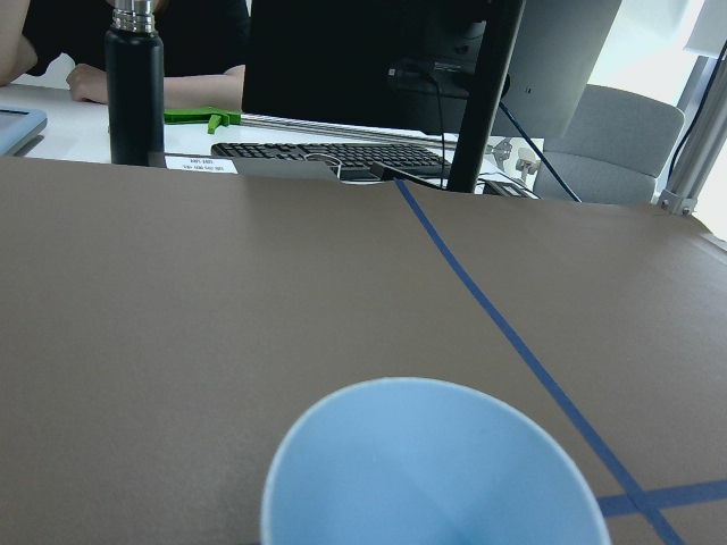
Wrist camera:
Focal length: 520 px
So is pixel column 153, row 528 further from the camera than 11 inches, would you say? no
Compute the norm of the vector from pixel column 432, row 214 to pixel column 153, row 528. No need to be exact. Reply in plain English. Pixel column 153, row 528 lies at a distance from pixel column 432, row 214 of about 15 inches.
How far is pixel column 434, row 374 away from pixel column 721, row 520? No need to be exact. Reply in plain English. From pixel column 434, row 374 to pixel column 721, row 520 it is 6 inches.
